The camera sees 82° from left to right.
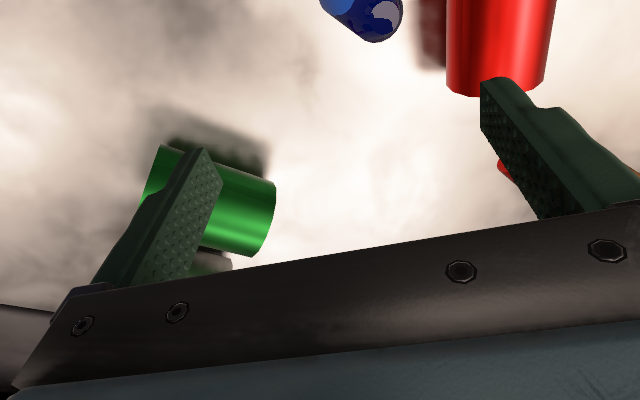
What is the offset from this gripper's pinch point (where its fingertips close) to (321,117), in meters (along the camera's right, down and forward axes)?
(-0.006, -0.042, 0.150)

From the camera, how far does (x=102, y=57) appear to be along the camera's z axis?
0.247 metres

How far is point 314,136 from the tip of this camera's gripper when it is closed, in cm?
16.1

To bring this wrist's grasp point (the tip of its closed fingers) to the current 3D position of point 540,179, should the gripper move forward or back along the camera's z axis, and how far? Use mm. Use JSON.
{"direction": "back", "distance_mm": 55}

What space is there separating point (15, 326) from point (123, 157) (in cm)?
21.9

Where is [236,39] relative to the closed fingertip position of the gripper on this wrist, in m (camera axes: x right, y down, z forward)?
(-0.065, -0.086, 0.105)

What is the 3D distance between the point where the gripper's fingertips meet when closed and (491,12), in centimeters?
14.7

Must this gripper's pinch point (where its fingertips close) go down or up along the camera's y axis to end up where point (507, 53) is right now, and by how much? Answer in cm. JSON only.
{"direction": "up", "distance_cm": 6.7}

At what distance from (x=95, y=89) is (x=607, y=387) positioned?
304 mm

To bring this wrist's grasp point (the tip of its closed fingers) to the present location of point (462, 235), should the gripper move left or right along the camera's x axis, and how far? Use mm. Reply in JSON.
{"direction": "right", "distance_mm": 17}

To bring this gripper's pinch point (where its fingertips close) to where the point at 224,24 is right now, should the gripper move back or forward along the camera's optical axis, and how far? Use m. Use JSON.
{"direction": "forward", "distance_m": 0.099}

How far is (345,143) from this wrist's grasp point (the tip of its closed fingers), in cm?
17.0

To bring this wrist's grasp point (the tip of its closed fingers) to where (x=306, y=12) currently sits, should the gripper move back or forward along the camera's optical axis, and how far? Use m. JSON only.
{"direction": "forward", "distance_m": 0.104}

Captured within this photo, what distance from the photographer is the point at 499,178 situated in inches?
14.71

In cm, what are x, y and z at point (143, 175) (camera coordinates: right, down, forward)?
(-14.4, -2.0, 30.0)

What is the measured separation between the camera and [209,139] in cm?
29.3

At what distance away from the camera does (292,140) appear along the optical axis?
1.007 feet

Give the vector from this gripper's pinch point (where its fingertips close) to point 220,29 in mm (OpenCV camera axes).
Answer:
(-75, -91, 100)

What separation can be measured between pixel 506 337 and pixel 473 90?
0.240 metres

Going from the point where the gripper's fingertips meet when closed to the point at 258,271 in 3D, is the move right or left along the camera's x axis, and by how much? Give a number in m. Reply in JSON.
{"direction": "left", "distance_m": 0.019}
